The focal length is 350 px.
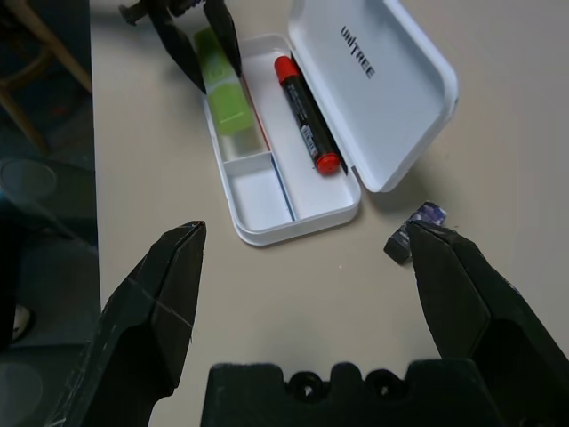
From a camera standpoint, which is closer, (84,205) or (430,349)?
(430,349)

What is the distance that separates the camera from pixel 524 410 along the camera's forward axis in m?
0.070

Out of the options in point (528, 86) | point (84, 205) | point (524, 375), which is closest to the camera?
point (524, 375)

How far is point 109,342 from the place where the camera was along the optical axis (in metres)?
0.074

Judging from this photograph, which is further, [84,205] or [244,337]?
[84,205]

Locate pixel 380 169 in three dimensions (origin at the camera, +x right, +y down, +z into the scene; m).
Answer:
(0.064, -0.027, 0.222)

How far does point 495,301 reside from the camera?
0.078 m

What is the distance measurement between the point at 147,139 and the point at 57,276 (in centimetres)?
109.8

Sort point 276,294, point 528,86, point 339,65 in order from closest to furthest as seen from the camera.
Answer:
point 276,294, point 339,65, point 528,86

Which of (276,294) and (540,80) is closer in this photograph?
(276,294)

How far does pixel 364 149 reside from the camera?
0.239 metres

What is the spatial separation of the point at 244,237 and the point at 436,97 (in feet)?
0.469

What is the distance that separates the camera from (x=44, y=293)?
113.0 cm

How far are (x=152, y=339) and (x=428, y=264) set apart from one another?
0.080 meters

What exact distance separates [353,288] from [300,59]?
0.665 feet

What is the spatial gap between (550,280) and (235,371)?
0.243 m

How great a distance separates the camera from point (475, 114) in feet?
0.977

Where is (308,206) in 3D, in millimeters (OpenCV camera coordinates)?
(21, -4, 247)

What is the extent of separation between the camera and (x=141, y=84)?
1.102 feet

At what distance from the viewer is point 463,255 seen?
3.61 inches

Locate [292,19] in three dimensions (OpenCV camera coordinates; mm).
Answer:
(11, -172, 310)

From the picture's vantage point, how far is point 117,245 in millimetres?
249

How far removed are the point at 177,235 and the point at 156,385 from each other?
43 millimetres
